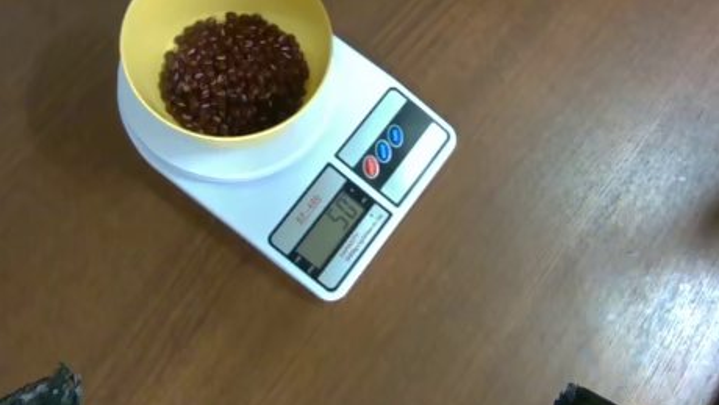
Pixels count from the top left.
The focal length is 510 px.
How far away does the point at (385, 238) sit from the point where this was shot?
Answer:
344mm
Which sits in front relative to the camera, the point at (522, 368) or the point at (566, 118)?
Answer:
the point at (522, 368)
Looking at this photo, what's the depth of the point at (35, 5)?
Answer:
368mm
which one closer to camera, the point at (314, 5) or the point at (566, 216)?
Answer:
the point at (314, 5)
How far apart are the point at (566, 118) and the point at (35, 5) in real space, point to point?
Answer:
411mm
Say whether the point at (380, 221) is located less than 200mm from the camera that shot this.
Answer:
no
